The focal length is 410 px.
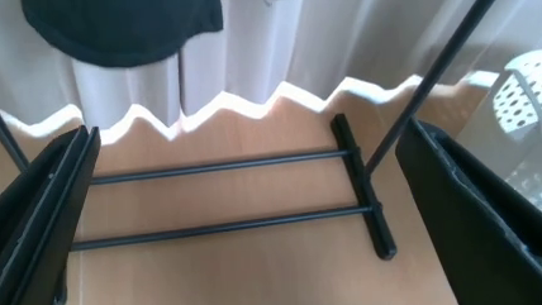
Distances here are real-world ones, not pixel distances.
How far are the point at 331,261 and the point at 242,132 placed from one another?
417 mm

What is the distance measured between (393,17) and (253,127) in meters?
0.446

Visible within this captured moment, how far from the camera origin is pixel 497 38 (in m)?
1.195

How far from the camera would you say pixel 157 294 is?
0.895m

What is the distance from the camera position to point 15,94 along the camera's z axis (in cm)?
94.0

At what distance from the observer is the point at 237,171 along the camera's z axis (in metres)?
1.097

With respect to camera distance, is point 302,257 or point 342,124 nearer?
point 302,257

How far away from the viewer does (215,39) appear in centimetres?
96.1

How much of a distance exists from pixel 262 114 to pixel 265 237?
1.224ft

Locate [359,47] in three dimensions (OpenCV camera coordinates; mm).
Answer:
(213, -263, 1073)

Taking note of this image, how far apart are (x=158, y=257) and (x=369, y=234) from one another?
1.671ft

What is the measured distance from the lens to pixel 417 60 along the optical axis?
1.202 meters

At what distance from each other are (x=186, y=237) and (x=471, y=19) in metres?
0.713

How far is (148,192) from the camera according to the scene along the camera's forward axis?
3.362 ft

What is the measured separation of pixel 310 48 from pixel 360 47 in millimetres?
121

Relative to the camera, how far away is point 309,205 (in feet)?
3.516

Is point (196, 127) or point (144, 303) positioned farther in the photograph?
point (196, 127)

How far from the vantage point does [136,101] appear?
1.107 metres

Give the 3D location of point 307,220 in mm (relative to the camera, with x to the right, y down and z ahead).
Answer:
(84, 167, 1047)

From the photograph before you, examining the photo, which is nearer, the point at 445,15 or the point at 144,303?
the point at 144,303

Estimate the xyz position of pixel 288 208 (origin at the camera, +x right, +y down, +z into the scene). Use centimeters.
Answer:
(3.8, 13.8, 105.8)
